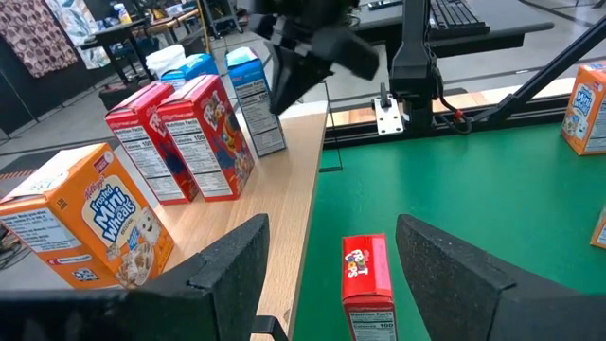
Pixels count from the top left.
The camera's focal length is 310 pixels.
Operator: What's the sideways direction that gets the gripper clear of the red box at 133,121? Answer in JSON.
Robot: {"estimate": "right"}
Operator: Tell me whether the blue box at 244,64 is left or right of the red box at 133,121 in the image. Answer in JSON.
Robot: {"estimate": "right"}
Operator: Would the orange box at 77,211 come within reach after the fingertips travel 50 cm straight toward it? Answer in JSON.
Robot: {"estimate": true}
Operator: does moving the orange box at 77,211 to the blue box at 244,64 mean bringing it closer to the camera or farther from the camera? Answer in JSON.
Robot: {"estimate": "farther"}
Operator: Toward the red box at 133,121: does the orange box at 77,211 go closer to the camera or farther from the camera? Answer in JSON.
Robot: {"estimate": "farther"}
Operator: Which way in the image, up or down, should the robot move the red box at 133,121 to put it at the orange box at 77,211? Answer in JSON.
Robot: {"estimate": "down"}
